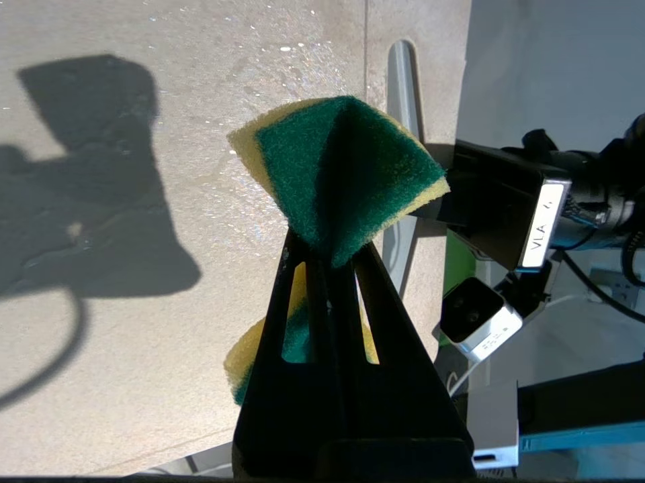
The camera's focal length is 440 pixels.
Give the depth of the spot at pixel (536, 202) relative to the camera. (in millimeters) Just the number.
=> 212
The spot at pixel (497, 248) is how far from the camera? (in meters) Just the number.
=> 0.233
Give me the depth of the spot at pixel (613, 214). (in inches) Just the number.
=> 10.0
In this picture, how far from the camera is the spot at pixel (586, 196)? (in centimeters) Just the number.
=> 24.7
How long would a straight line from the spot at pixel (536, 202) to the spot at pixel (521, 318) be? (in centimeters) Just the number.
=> 10.0
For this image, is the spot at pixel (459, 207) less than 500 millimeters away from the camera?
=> yes
